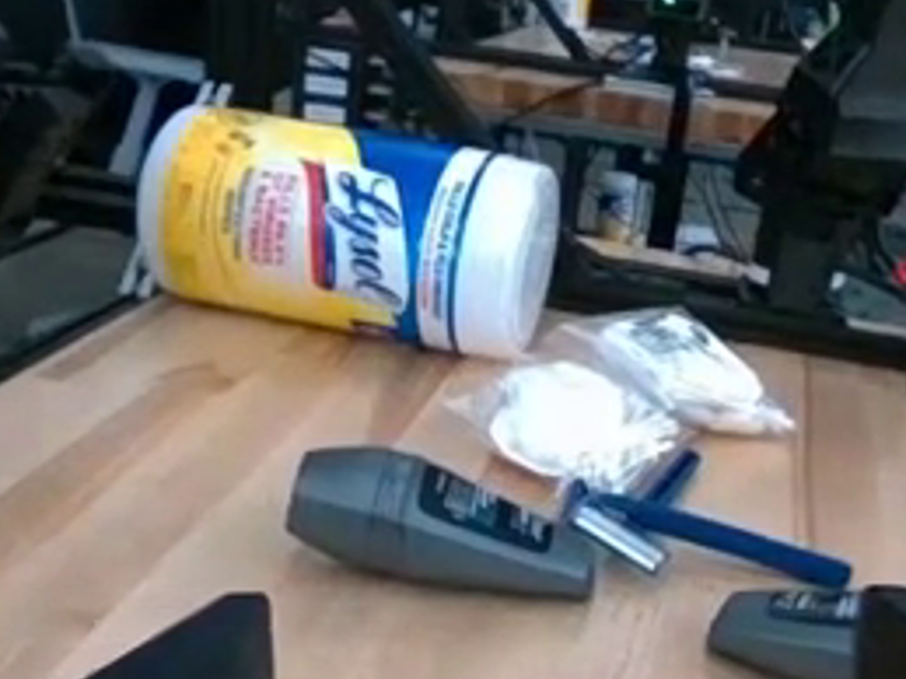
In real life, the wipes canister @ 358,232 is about 8.7 inches long.
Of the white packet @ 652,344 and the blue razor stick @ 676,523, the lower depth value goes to the blue razor stick.
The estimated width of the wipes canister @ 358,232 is 4.1 inches.
